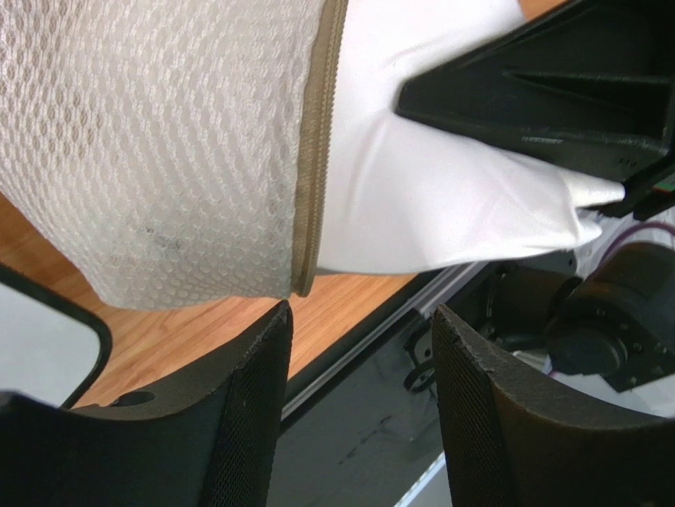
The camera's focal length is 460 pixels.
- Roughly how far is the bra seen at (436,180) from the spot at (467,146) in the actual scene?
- ~18 mm
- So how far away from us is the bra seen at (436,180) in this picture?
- Roughly 140 mm from the viewpoint.
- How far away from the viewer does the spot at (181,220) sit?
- About 123 mm.
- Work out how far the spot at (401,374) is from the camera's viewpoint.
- Somewhere near 336 mm.
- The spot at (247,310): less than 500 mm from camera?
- Yes.
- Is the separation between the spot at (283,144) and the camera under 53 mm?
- No.
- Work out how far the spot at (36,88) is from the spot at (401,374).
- The distance is about 283 mm.
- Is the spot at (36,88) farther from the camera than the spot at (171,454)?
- Yes.
